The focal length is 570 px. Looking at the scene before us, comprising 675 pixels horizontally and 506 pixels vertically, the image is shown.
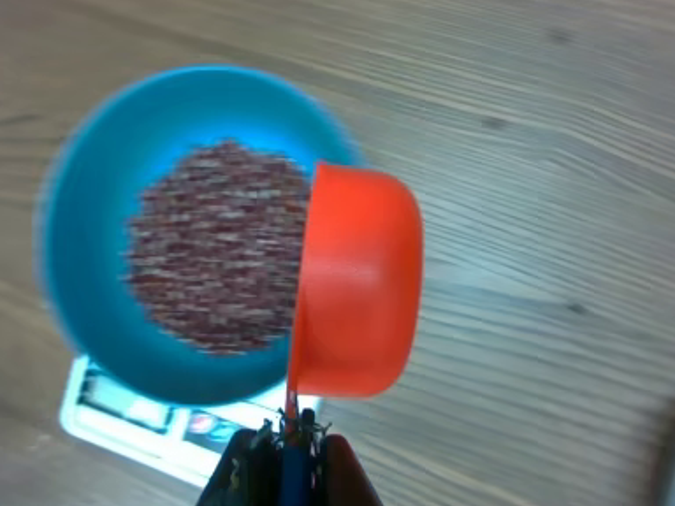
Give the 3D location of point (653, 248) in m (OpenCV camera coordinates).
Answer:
(0.190, -0.003, 0.353)

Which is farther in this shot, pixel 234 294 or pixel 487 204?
pixel 487 204

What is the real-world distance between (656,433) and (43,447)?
385 millimetres

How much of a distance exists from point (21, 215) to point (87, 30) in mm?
140

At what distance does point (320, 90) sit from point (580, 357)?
23.4cm

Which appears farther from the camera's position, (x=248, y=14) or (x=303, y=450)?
(x=248, y=14)

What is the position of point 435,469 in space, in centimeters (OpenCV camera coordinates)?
(5.9, 13.2, 35.0)

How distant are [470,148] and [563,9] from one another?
10.9 centimetres

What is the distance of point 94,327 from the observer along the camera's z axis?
288 millimetres

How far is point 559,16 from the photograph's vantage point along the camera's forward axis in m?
0.372

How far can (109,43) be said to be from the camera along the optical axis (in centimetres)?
39.6

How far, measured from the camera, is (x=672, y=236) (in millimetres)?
353

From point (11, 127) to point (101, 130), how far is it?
158 millimetres

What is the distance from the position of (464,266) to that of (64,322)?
23.2cm

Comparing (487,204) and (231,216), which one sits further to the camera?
(487,204)

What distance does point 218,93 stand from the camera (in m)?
0.296

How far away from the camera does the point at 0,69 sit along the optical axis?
0.400 metres

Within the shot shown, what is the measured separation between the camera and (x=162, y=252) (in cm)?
32.3

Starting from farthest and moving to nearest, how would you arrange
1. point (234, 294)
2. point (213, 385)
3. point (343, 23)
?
point (343, 23) → point (234, 294) → point (213, 385)

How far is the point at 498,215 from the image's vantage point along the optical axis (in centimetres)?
36.2

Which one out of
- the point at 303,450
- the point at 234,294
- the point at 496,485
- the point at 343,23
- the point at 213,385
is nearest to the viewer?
the point at 303,450

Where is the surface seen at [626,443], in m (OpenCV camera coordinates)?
(0.170, 0.112, 0.343)

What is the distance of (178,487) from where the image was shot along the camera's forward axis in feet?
1.181
